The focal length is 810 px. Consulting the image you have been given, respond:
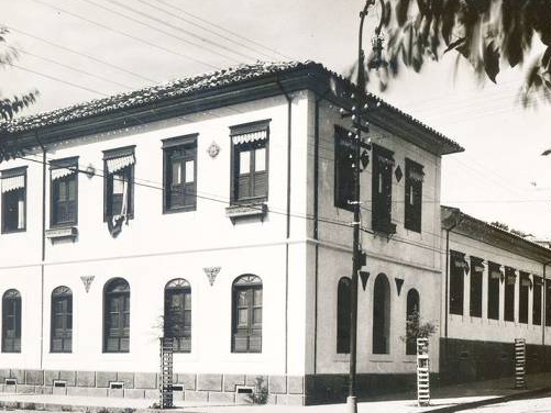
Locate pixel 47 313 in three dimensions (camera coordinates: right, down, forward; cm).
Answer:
(-653, 308, 2346)

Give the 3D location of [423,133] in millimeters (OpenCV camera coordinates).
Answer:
(4357, -2147, 23578)

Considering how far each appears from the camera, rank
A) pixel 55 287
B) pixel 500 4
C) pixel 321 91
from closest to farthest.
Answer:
pixel 500 4 → pixel 321 91 → pixel 55 287

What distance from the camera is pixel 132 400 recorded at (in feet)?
66.5

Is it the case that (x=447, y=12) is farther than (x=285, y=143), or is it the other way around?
(x=285, y=143)

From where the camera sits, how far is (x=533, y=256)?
33947mm

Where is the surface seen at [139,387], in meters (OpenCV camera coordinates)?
(-3.49, 4.64, 20.83)

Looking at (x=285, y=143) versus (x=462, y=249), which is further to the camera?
(x=462, y=249)

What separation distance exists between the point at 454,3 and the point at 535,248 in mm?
31430

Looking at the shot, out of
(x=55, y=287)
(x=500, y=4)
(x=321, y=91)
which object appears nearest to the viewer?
(x=500, y=4)

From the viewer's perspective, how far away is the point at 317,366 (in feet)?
60.8

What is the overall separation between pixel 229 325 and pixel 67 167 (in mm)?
6145

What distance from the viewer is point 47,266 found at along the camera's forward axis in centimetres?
2366

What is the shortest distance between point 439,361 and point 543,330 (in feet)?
39.3

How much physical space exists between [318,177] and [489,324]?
43.2ft

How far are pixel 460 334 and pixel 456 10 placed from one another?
24.3 m

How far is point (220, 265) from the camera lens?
1972cm

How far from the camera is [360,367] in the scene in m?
20.5

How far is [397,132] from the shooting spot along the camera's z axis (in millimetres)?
22583

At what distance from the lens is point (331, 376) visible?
745 inches

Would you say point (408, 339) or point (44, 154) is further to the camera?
point (44, 154)

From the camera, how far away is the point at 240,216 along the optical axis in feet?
63.8

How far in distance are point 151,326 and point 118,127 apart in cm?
571
